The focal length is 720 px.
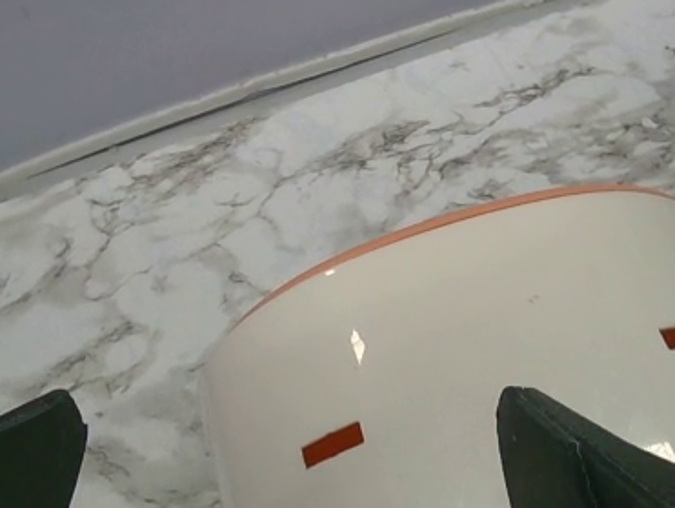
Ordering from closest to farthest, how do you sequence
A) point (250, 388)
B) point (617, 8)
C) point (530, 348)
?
point (530, 348), point (250, 388), point (617, 8)

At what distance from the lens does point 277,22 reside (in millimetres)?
618

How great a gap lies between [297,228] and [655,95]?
0.991 ft

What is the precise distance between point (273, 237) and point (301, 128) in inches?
4.34

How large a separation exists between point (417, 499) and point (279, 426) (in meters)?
0.053

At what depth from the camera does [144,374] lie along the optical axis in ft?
1.661

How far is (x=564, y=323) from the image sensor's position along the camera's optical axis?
21.3 cm

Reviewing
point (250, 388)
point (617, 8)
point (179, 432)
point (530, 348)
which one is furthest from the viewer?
point (617, 8)

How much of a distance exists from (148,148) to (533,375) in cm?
49.3

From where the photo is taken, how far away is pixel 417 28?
2.141 feet

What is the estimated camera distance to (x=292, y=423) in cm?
22.3

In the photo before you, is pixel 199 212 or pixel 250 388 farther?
pixel 199 212

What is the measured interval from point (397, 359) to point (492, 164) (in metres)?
0.376

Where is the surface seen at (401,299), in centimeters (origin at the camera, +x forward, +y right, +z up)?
(22.3, 2.0, -1.4)

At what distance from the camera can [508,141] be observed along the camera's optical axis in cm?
57.3

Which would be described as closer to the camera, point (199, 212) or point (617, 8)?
point (199, 212)

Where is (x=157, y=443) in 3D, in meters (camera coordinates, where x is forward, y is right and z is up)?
(0.476, -0.123, -0.129)

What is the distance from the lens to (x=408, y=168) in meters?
0.573

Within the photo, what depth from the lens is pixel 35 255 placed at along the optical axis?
58.1 centimetres

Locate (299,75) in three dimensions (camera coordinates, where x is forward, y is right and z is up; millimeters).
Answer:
(645, -34, 156)

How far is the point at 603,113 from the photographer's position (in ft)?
1.886

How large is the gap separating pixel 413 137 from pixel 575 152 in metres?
0.126

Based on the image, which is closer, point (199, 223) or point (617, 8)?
point (199, 223)
